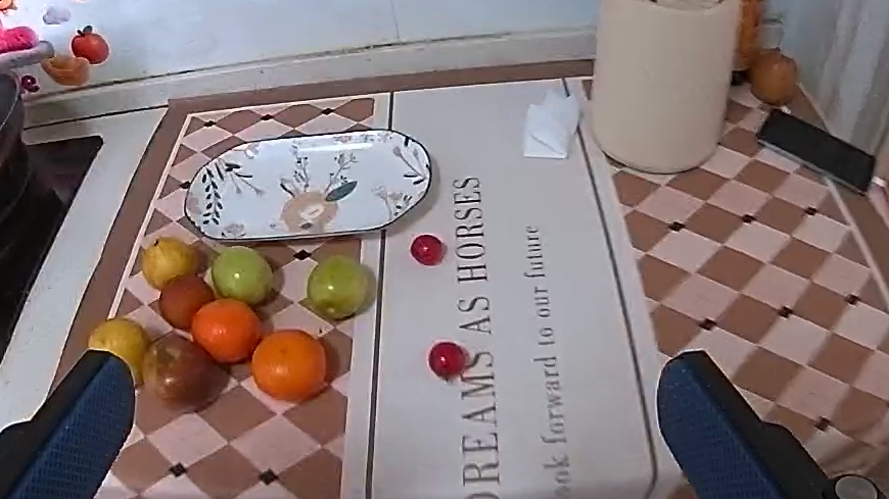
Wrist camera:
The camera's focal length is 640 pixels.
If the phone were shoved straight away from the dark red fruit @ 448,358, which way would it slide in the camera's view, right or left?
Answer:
right
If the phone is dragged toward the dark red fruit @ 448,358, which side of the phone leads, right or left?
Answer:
left
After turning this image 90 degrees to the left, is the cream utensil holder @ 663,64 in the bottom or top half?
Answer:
top
